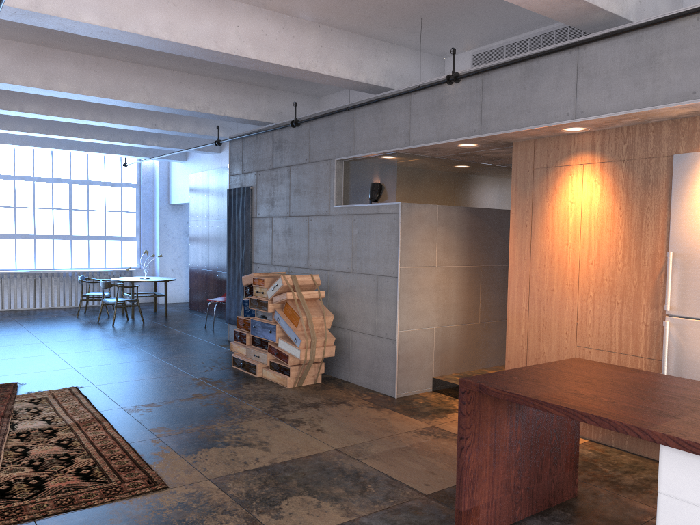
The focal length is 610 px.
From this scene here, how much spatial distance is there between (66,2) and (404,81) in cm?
356

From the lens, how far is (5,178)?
13484mm

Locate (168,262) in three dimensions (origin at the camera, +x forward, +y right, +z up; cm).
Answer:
(1533, -525, 34)

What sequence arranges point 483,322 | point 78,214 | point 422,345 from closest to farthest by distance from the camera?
point 422,345
point 483,322
point 78,214

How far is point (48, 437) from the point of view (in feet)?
16.8

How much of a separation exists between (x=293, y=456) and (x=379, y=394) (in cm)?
209

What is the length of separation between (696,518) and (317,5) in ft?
17.1

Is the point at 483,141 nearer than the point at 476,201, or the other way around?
the point at 483,141

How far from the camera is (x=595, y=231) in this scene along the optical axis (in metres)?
5.24

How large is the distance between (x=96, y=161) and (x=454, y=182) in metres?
10.7

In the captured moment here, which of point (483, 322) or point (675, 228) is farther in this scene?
point (483, 322)

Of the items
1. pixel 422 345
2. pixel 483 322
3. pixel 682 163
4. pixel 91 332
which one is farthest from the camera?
pixel 91 332

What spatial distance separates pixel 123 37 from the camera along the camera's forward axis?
532cm

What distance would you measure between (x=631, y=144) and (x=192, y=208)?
10976mm

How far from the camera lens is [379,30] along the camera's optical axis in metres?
6.46

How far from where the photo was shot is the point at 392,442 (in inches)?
205

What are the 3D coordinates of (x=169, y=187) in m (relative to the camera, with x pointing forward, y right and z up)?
(15.17, -5.16, 2.21)

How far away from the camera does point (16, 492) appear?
403 cm

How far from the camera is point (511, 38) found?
660cm

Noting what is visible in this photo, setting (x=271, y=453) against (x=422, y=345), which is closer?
(x=271, y=453)

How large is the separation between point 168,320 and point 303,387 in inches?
243

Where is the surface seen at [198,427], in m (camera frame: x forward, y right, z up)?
(5.51, -1.61, -1.38)

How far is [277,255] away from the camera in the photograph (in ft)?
28.5
